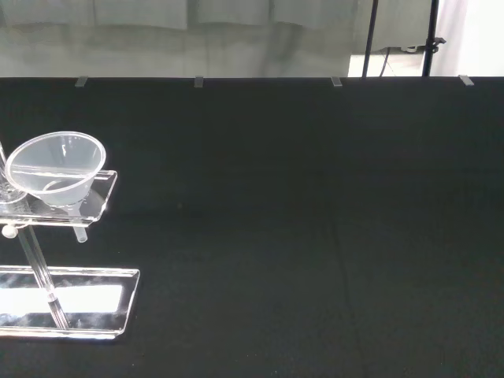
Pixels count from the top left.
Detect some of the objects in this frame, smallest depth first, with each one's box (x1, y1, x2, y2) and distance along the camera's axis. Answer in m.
clear plastic funnel: [5, 132, 106, 214]; 0.486 m
clear acrylic stand: [0, 144, 139, 339]; 0.592 m
gray curtain: [0, 0, 372, 77]; 1.296 m

